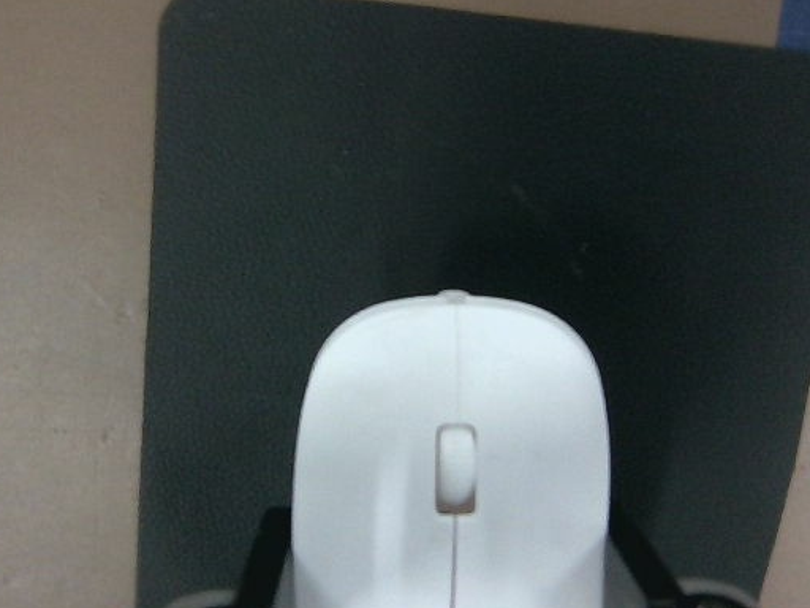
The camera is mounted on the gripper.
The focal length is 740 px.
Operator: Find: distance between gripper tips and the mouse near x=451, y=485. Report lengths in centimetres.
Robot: about 3.5 centimetres
